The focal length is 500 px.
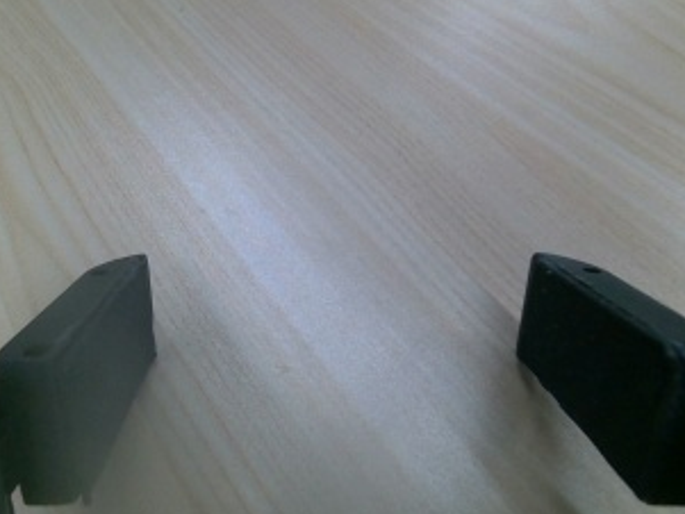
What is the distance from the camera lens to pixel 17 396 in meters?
0.058

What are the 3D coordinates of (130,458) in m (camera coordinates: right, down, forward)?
(-0.041, 0.039, 0.091)

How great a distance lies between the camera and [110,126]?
0.423ft

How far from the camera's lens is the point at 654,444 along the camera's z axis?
0.212ft

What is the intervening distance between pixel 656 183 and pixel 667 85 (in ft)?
0.126

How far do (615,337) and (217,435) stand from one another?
70mm

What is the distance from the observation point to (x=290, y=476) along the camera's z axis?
93mm

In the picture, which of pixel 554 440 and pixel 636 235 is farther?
pixel 636 235

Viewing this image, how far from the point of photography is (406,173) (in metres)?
0.129

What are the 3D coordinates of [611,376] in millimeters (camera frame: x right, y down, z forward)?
(36, 16, 71)

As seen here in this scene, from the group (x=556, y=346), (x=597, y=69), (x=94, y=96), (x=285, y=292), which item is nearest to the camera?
(x=556, y=346)

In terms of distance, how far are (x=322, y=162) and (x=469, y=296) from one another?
5.0 cm

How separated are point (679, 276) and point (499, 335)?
1.84 inches

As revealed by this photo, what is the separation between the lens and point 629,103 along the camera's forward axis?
14.8 centimetres

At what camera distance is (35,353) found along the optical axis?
59 mm

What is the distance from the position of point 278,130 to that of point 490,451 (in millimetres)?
92

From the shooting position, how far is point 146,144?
0.127m

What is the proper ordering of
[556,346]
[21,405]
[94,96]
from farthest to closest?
[94,96] → [556,346] → [21,405]

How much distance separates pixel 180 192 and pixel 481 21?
110 mm

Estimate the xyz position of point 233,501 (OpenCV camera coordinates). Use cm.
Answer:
(-2.0, 4.5, 9.0)

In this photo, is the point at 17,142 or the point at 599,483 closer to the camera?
the point at 599,483

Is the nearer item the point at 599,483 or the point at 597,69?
the point at 599,483

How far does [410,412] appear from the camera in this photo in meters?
0.101
